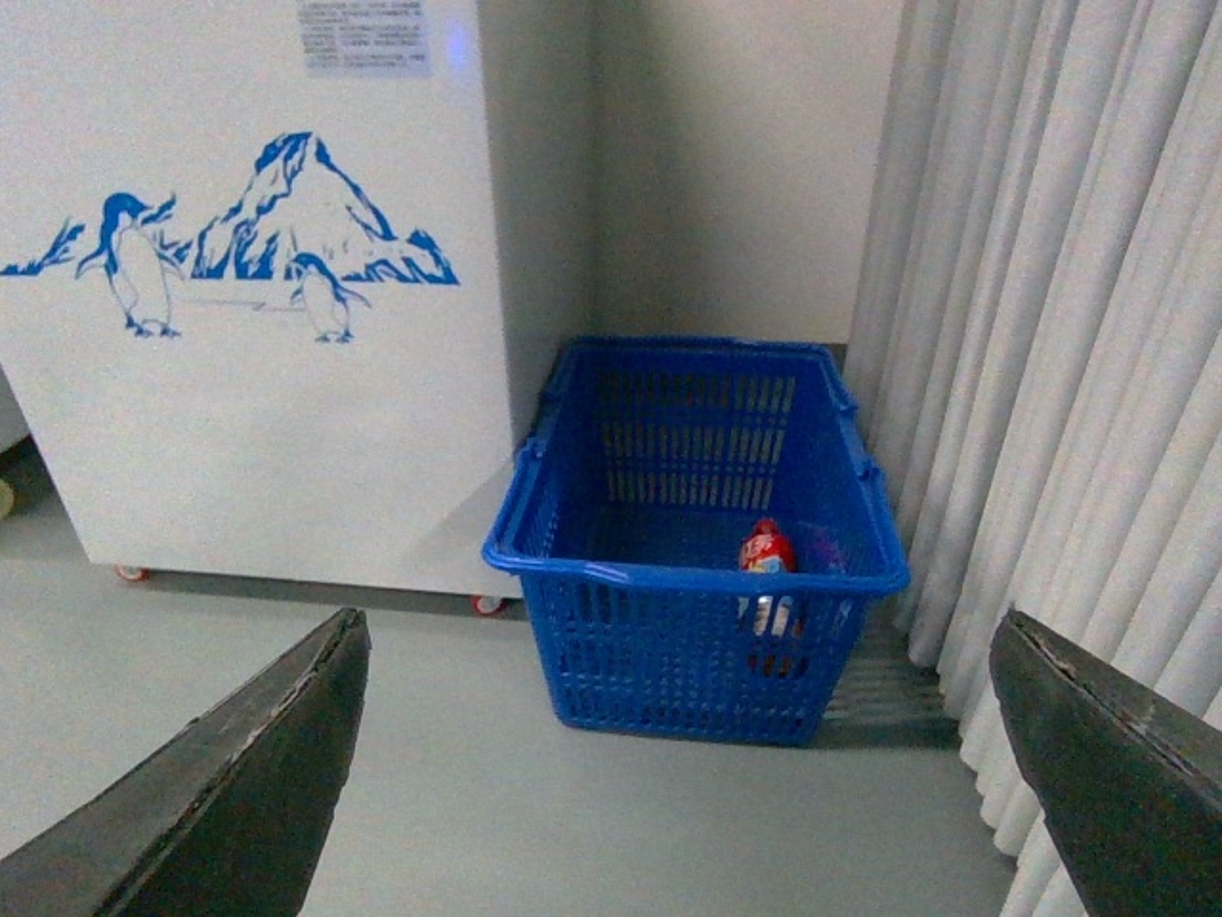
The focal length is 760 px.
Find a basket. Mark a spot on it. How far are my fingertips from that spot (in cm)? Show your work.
Where the fingertips would meet: pixel (671, 638), depth ≈ 10.0 cm
Basket: pixel (673, 440), depth ≈ 98.6 cm
Ahead = object depth - fingertip depth = 98.6 - 10.0 = 88.6 cm
Right of the fingertips ≈ 7.1 cm
Down from the fingertips ≈ -5.8 cm
Total distance = √(ahead² + right² + down²) = √(88.6² + 7.1² + (-5.8)²) = 89.1 cm
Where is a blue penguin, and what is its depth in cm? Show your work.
Pixel: (134, 262)
Edge pixels: (81, 261), (180, 267)
Apparent span = √((180 - 81)² + (267 - 261)²) = 99 px
True span ≈ 9.1 cm
Depth = focal length · true span / apparent span = 760 · 9.1 / 99 = 69.9 cm
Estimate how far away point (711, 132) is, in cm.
95.9
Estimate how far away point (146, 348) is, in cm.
71.5
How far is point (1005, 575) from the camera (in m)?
0.657
